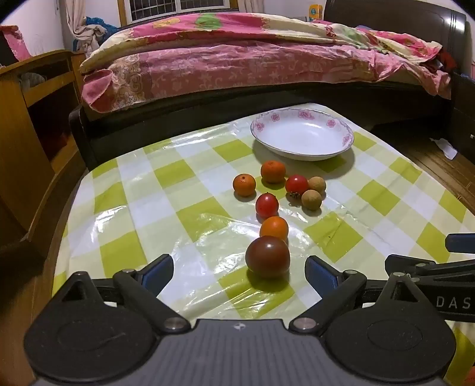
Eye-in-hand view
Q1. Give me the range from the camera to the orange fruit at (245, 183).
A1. The camera is 0.283 m from the orange fruit at (245, 183).

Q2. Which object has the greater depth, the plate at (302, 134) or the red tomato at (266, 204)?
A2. The plate is further.

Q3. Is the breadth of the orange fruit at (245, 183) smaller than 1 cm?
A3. No

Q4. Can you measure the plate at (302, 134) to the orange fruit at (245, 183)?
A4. Looks like 0.190 m.

